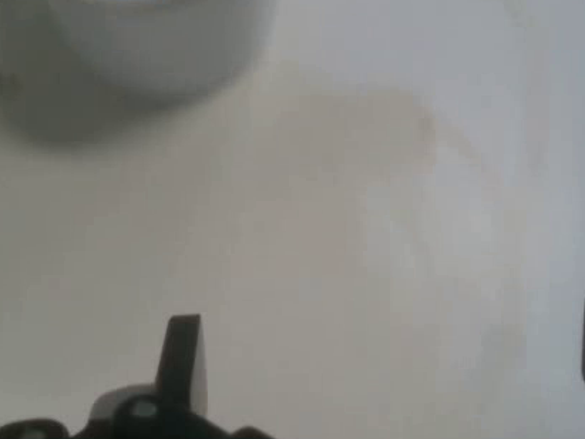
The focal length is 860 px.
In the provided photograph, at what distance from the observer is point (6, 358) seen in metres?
0.344

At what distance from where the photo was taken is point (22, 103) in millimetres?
369

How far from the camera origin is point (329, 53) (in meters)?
0.381

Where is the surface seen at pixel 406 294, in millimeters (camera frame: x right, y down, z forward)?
(46, 30, 358)

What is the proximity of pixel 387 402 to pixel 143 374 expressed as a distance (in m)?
0.098

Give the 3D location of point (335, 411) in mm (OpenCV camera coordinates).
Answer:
(17, 75, 346)

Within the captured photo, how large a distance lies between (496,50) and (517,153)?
48mm

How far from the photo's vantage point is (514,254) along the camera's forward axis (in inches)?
14.33

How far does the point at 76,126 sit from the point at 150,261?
6.9 cm

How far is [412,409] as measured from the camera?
1.140 feet

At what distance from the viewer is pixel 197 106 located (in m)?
0.372

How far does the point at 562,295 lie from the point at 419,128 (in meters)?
0.089

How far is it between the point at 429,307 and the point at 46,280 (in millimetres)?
157

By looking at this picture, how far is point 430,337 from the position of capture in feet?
1.163

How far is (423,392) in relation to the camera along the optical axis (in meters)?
0.349

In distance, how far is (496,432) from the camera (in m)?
0.347

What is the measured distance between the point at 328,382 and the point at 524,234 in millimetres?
102

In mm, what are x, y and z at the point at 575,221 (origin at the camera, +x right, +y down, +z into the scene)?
(117, 1, 368)
